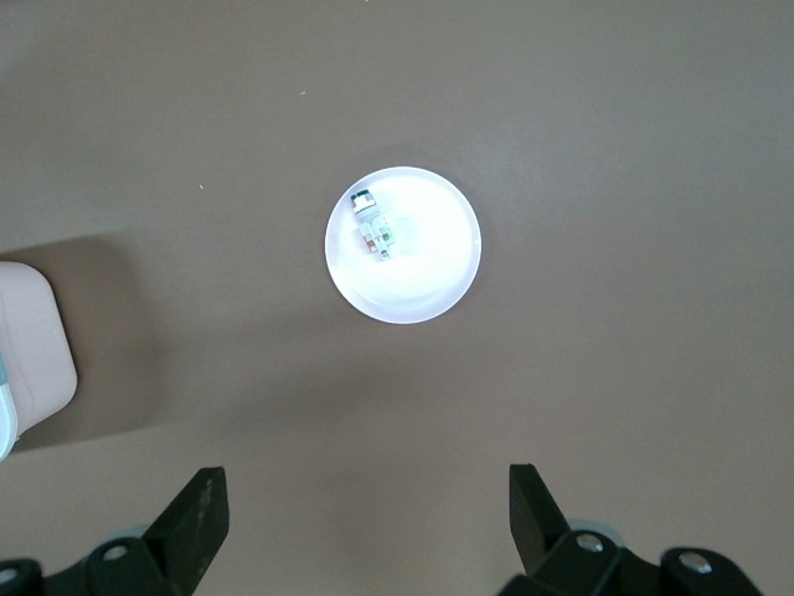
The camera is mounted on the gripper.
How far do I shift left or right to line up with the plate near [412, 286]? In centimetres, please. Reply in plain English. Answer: The off-center distance of the plate near [412, 286] from the gripper centerline is 3.0 cm right.
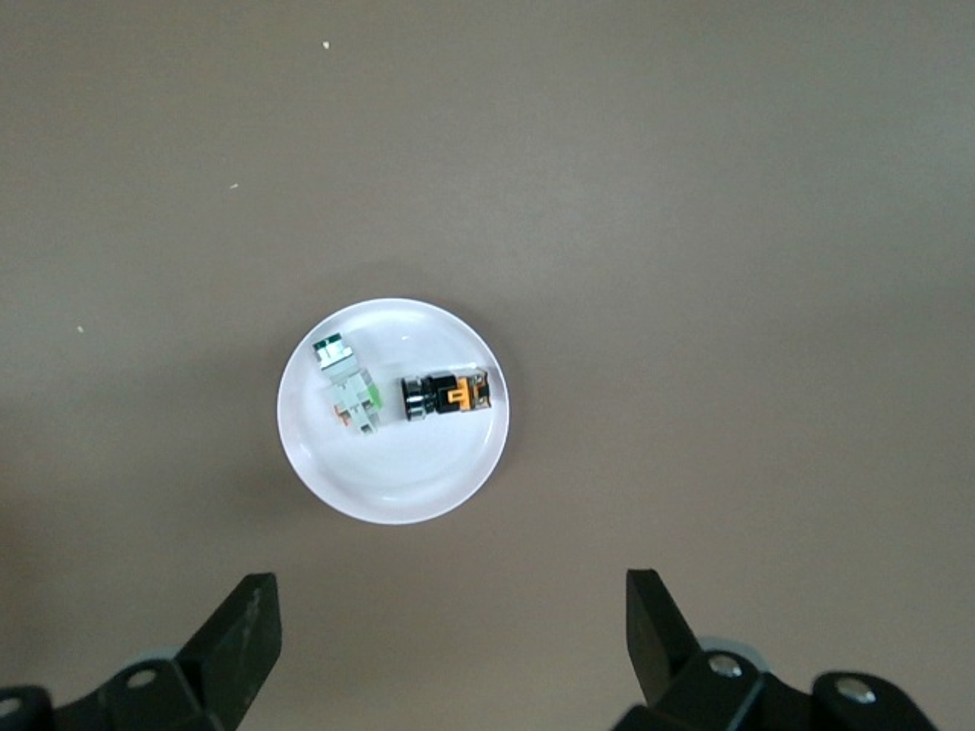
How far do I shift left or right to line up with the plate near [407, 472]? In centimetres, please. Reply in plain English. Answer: The off-center distance of the plate near [407, 472] from the gripper centerline is 5.6 cm left.
